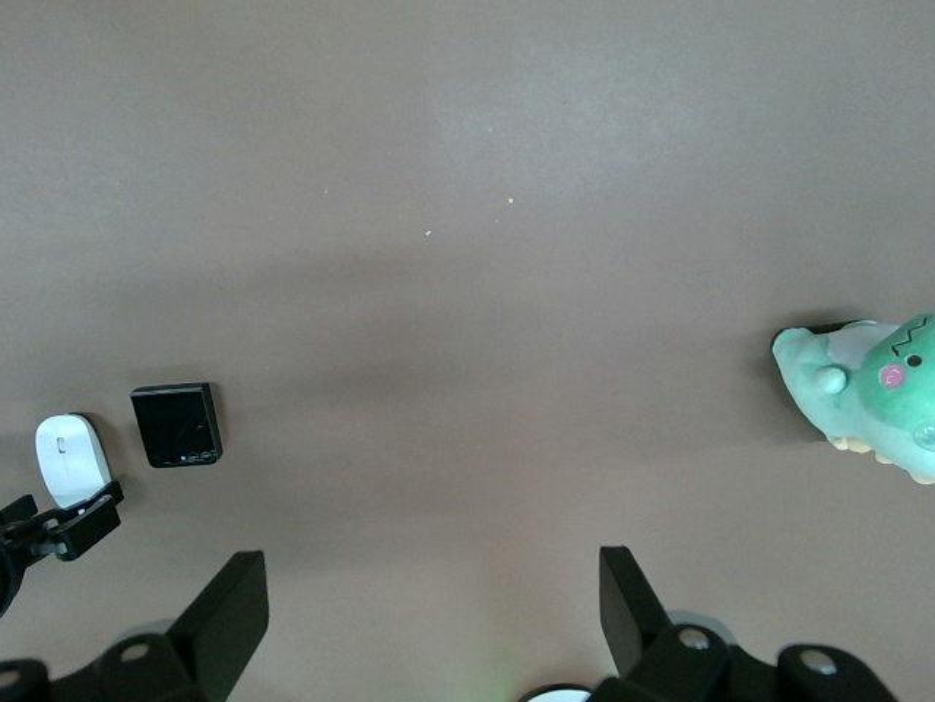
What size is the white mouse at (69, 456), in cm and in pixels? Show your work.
Actual size ≈ 8.6 cm
Edges: (54, 417), (86, 497)
Apparent size = √((86 − 54)² + (497 − 417)²) = 86 px
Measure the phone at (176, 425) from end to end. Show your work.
Actual size ≈ 7.5 cm
Edges: (141, 432), (215, 418)
Apparent size = √((215 − 141)² + (432 − 418)²) = 75 px
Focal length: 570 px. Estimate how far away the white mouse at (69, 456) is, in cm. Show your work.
Depth = focal length × actual size / apparent size = 570 × 8.6 / 86 = 57.0 cm
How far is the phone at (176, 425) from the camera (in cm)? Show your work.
Depth = focal length × actual size / apparent size = 570 × 7.5 / 75 = 57.0 cm
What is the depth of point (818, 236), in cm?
52.3
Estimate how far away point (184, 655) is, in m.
0.111
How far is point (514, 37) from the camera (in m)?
0.473
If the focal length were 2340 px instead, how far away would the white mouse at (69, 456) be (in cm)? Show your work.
Depth = focal length × actual size / apparent size = 2340 × 8.6 / 86 = 234.0 cm
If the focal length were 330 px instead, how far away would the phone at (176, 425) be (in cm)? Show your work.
Depth = focal length × actual size / apparent size = 330 × 7.5 / 75 = 33.0 cm
